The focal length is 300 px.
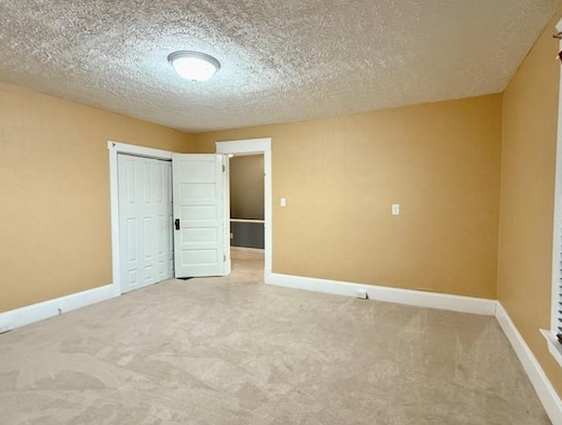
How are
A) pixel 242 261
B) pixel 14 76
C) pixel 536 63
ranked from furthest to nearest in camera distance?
pixel 242 261 > pixel 14 76 > pixel 536 63

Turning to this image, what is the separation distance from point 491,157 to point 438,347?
2.07m

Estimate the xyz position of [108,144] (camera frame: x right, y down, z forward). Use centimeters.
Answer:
(-218, -87, 385)

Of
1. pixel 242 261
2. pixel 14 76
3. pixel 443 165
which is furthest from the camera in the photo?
pixel 242 261

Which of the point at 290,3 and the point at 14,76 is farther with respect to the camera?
the point at 14,76

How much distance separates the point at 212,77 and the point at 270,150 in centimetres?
183

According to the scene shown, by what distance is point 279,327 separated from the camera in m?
2.99

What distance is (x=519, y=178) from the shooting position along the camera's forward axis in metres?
2.43

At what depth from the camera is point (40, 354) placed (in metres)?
2.52

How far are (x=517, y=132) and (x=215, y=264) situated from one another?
166 inches

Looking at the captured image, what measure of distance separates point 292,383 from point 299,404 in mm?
222

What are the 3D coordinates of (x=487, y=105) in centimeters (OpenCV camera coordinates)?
(222, -115, 311)

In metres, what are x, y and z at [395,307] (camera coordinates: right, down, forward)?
(1.35, 1.12, 3.47)

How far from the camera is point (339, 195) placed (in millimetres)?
3985

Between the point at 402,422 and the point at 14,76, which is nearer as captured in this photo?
the point at 402,422

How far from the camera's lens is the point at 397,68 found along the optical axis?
2492 millimetres

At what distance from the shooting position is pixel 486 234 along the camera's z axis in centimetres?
319

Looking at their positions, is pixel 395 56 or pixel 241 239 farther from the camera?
pixel 241 239

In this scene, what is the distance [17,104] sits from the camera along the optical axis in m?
3.06

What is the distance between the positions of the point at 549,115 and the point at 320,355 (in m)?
2.33

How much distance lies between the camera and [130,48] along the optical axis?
217 centimetres

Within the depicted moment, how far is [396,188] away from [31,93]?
4.12 metres

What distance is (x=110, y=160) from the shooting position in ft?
12.7
